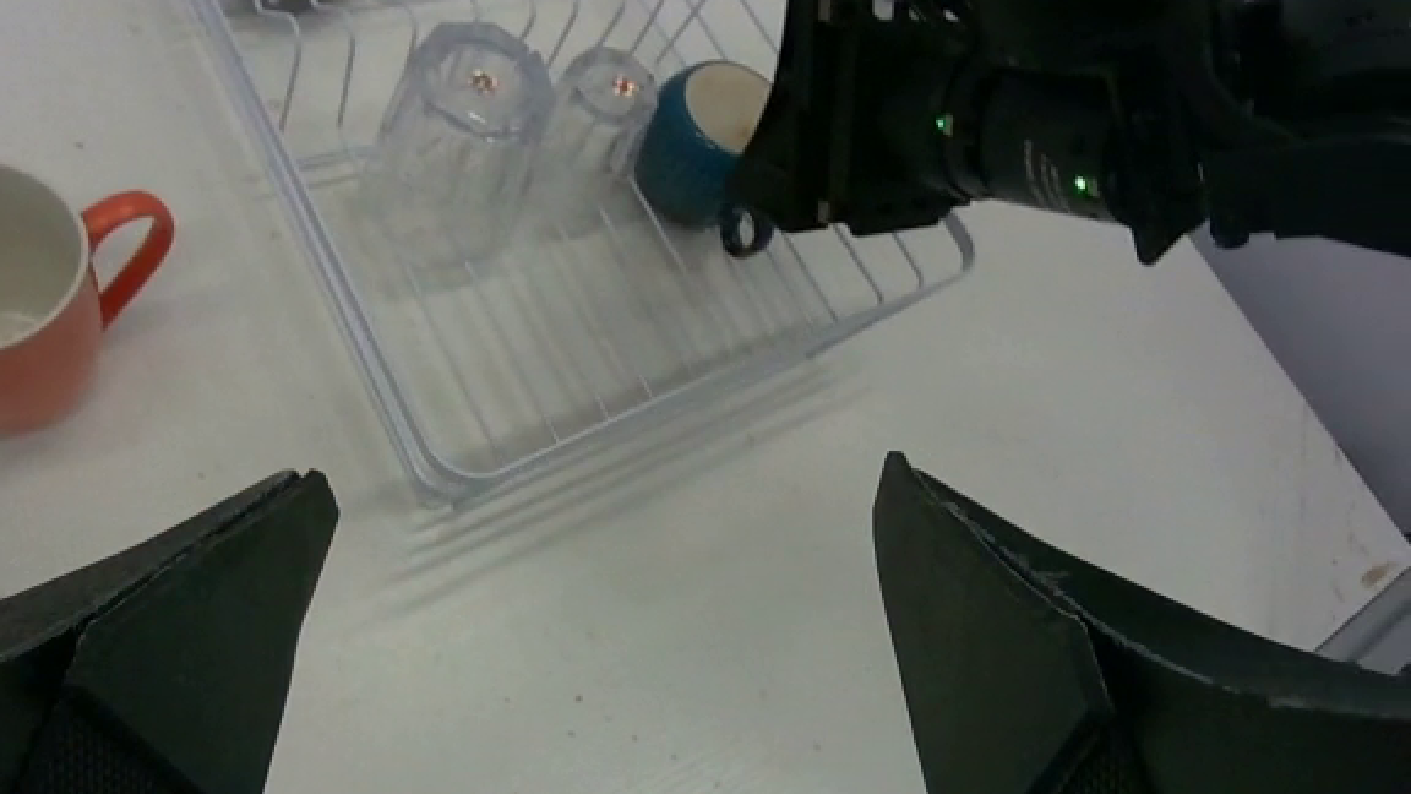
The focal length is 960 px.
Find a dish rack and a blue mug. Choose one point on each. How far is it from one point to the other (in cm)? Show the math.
Dish rack: at (505, 368), depth ≈ 49.5 cm
Blue mug: at (711, 101), depth ≈ 51.0 cm
Gap in the image plane ≈ 17.9 cm
Depth gap = 51.0 − 49.5 = 1.5 cm
Straight-line distance = √(gap in the image plane² + depth gap²) = √(17.9² + 1.5²) = 18.0 cm
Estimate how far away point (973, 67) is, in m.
0.329
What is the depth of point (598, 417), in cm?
50.2
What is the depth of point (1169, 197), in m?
0.288
